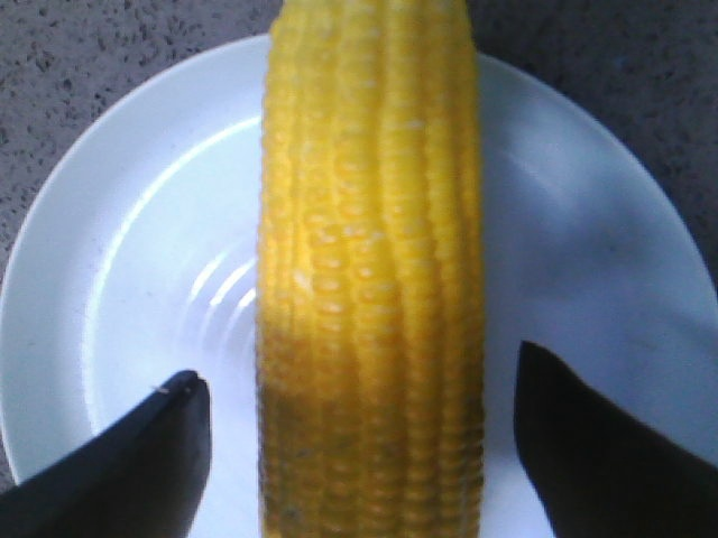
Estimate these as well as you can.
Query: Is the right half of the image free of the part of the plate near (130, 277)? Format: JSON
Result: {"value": "yes"}
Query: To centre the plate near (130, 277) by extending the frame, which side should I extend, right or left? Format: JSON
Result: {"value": "left"}
